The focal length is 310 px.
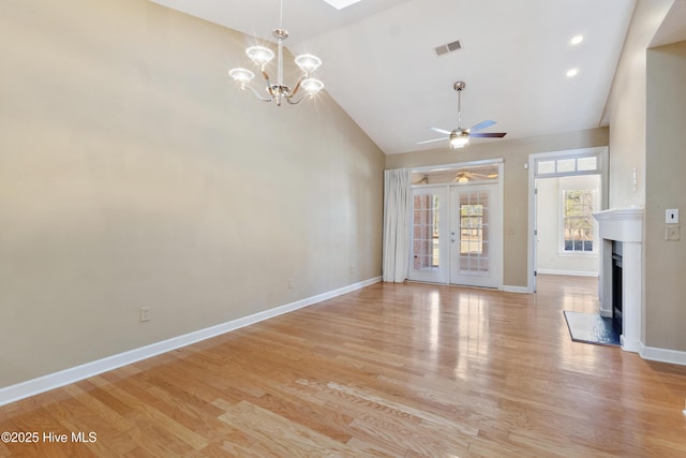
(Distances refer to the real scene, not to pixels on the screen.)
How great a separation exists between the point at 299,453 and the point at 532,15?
15.1 ft

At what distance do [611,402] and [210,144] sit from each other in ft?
13.4

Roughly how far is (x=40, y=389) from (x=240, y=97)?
324 cm

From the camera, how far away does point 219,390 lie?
2266 mm

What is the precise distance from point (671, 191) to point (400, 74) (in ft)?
11.0

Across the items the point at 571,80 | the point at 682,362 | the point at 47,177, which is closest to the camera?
the point at 47,177

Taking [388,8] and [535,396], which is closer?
[535,396]

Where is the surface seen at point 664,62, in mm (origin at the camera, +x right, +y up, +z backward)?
(2831, 1465, -2748)

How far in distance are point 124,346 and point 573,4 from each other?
18.1 ft

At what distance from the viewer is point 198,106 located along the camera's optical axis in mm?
3271

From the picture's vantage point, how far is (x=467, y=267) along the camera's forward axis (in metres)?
6.35

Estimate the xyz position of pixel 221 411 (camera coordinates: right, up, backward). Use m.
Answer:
(-0.79, -1.18, -2.01)

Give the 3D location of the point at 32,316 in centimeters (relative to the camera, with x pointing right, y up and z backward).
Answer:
(-223, -63, -224)

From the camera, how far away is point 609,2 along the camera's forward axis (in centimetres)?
320

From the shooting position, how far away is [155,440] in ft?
5.75

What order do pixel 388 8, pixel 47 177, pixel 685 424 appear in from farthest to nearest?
pixel 388 8 → pixel 47 177 → pixel 685 424

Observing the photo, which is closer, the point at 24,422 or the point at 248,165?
the point at 24,422

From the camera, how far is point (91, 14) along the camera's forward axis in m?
2.50

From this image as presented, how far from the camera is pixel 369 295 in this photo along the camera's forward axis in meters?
5.46

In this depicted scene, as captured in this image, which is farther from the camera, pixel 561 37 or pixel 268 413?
pixel 561 37

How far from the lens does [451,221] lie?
6504mm

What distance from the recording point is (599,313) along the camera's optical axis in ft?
14.0

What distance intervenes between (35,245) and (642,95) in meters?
5.25
